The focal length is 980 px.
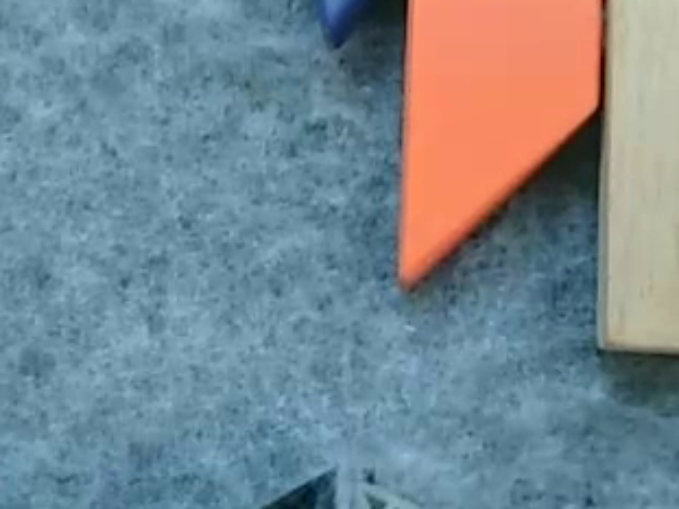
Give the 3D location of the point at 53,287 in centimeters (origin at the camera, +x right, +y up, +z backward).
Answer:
(-3.9, -0.5, -13.7)

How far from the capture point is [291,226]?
0.443ft

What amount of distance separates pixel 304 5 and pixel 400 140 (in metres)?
0.023

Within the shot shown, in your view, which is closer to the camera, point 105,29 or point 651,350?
point 651,350

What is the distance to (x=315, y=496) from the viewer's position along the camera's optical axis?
0.119 m

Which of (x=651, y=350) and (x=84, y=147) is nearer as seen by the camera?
(x=651, y=350)

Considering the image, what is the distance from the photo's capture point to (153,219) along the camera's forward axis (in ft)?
0.451

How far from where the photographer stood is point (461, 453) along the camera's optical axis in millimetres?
127

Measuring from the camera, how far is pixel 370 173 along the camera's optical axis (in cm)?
13.5

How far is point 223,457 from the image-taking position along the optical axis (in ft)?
0.429

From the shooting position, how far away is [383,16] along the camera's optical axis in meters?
0.138

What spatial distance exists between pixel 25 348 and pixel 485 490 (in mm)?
65

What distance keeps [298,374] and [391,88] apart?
0.134 feet

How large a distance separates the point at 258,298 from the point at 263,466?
0.023 metres

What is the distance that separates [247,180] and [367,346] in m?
0.028

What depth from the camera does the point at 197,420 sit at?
0.434ft

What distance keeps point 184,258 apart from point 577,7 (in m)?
0.061

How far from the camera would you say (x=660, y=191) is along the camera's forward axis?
0.397 feet

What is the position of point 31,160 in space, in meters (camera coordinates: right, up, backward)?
(-0.042, 0.013, -0.141)

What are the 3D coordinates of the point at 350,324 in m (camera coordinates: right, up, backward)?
(0.001, -0.009, -0.132)
